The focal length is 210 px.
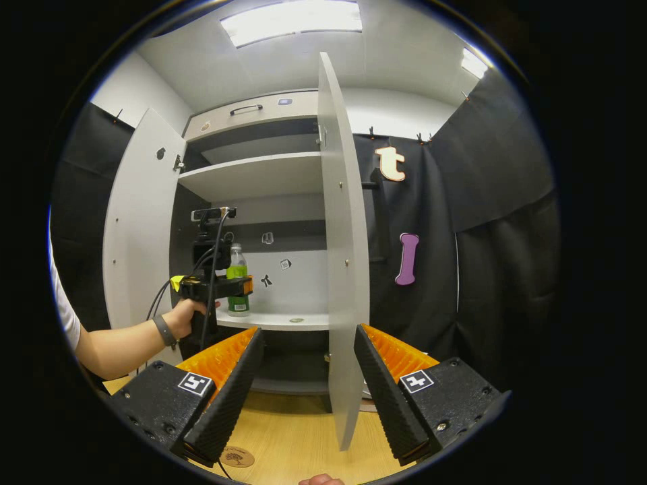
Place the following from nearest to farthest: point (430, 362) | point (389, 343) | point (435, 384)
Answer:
1. point (435, 384)
2. point (430, 362)
3. point (389, 343)

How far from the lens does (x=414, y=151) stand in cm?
104.3

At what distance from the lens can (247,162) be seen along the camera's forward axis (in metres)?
0.520

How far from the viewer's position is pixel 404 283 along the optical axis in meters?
0.925

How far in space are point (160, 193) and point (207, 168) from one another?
0.179 meters

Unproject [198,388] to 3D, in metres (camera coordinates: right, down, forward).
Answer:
(-0.051, 0.069, 0.049)

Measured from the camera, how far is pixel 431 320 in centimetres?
90.0

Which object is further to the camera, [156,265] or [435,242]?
[435,242]

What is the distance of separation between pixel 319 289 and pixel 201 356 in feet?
2.158

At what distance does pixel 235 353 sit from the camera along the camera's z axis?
100mm

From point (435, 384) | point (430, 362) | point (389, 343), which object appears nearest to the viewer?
point (435, 384)

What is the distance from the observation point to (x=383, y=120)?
43.55 inches

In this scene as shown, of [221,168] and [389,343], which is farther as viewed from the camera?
[221,168]

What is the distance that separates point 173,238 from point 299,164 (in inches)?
19.34

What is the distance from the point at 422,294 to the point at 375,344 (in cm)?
96.0

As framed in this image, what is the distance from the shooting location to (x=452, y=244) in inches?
37.87

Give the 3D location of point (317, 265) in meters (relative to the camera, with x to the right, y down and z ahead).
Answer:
(-0.023, 0.093, 0.743)

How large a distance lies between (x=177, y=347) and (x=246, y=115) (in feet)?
3.041

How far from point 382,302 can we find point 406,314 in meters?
0.162

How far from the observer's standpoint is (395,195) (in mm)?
995

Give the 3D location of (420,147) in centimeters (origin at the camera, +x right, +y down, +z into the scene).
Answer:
(64.6, -71.1, 105.4)

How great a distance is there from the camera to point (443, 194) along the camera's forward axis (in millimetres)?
1002

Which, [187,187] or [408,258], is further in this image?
[408,258]
